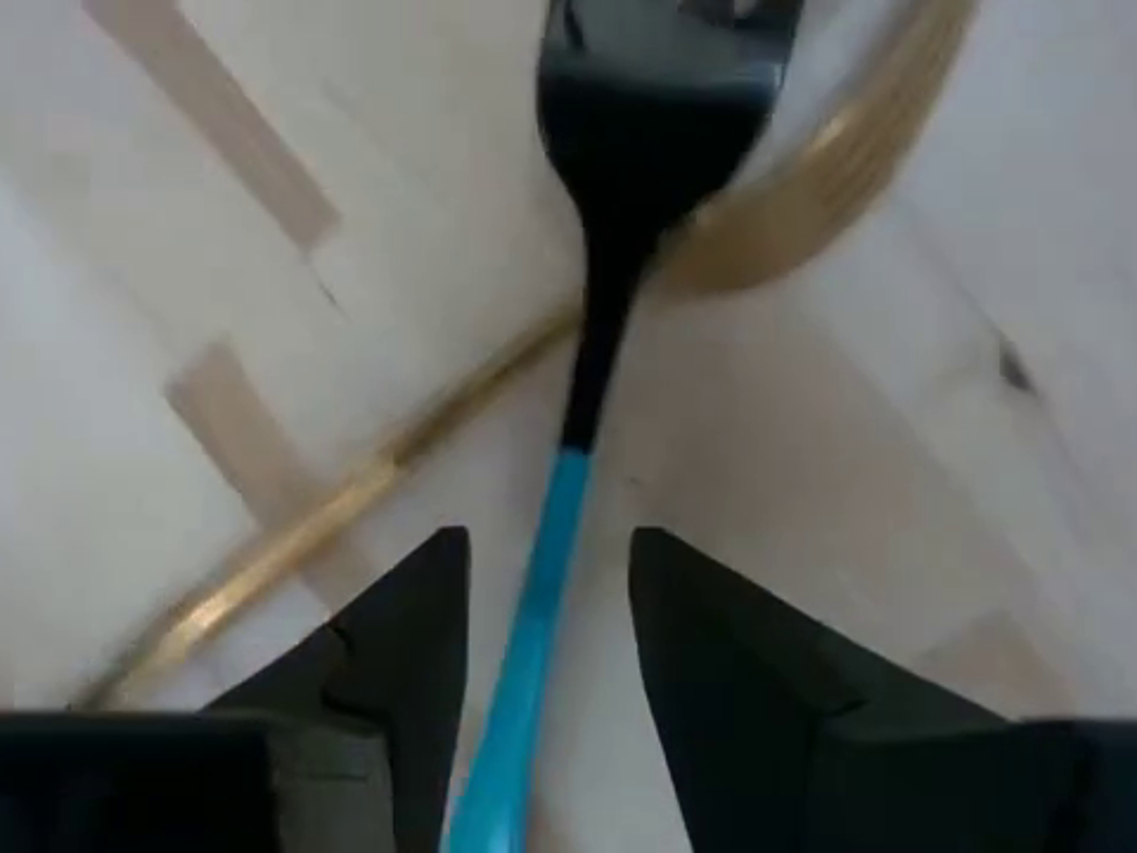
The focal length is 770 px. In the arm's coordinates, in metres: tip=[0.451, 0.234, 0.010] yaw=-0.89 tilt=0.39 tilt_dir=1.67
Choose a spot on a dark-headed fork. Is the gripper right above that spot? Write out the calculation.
Dark-headed fork: pixel (545, 595)
Going straight down, the gripper lands at: (558, 561)
Offset right in the image ~ -0.001 m
Offset up in the image ~ -0.004 m
Image right, in the arm's axes = (cos(yaw), sin(yaw)) = (cos(-0.89), sin(-0.89)) = (0.629, -0.777)
Image up, in the arm's axes = (-sin(yaw), cos(yaw)) = (0.777, 0.629)
Move = offset right * image right + offset up * image up = -0.001 * (0.629, -0.777) + (-0.004) * (0.777, 0.629) = (-0.004, -0.002) m
Goal = tip + move = (0.451, 0.234) + (-0.004, -0.002) = (0.447, 0.232) m
Distance to move = sqrt((-0.004)**2 + (-0.002)**2) = 0.004 m
Lined up (within 0.02 m)? 0.004 < 0.02, so yes
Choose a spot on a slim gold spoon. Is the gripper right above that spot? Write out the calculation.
Slim gold spoon: pixel (306, 534)
Going straight down, the gripper lands at: (558, 561)
Offset right in the image ~ -0.041 m
Offset up in the image ~ 0.000 m
Image right, in the arm's axes = (cos(yaw), sin(yaw)) = (cos(-0.89), sin(-0.89)) = (0.629, -0.777)
Image up, in the arm's axes = (-sin(yaw), cos(yaw)) = (0.777, 0.629)
Move = offset right * image right + offset up * image up = -0.041 * (0.629, -0.777) + 0.000 * (0.777, 0.629) = (-0.026, 0.032) m
Goal = tip + move = (0.451, 0.234) + (-0.026, 0.032) = (0.425, 0.266) m
Distance to move = sqrt((-0.026)**2 + 0.032**2) = 0.041 m
Lined up (within 0.02 m)? 0.041 >= 0.02, so no
